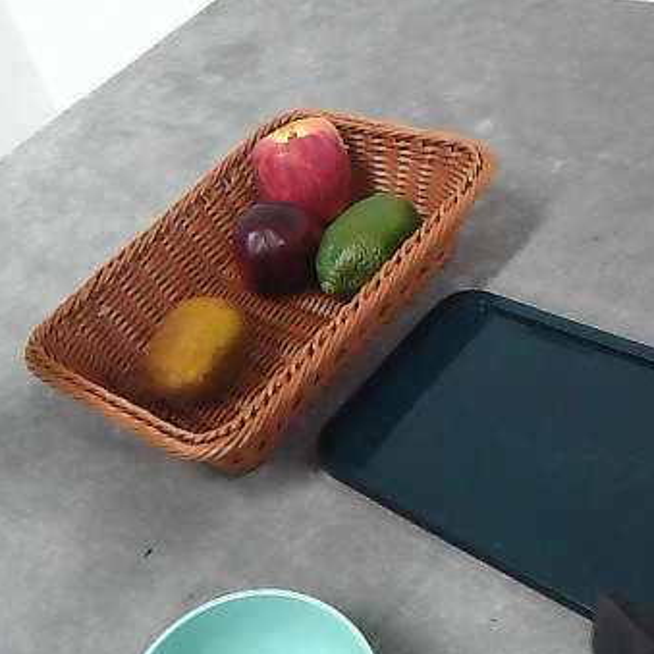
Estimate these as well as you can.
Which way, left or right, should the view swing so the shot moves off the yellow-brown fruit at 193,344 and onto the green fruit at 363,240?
right
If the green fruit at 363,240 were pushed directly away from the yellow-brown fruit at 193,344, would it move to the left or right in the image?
right
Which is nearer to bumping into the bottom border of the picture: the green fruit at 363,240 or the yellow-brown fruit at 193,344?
the yellow-brown fruit
